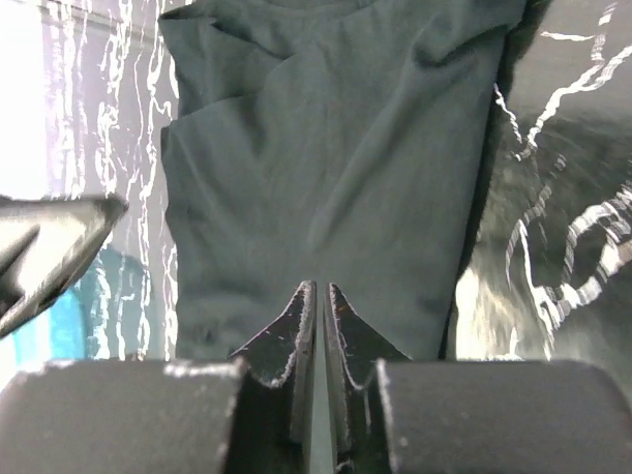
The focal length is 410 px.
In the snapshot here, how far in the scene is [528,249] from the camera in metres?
0.160

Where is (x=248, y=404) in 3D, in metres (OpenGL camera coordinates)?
(-0.006, -0.014, -0.035)

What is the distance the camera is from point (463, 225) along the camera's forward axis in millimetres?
176

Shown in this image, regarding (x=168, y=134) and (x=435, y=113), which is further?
(x=168, y=134)

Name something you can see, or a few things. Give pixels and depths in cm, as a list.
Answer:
- cloth (330,160): 22.5 cm

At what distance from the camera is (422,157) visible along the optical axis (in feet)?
0.609

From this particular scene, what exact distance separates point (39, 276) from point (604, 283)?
0.871ft

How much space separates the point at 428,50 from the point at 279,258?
149mm

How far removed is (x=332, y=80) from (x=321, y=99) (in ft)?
0.042

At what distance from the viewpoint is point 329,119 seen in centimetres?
22.2

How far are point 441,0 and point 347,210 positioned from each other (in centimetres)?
10.6

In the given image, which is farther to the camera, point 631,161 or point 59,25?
point 59,25

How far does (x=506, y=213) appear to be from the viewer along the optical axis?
0.165 metres

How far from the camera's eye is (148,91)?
1.188 ft

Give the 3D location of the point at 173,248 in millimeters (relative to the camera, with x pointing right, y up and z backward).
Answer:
(-123, -10, -352)

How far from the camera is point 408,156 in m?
0.190

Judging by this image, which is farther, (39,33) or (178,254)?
(39,33)

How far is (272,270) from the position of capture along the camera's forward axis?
0.266m
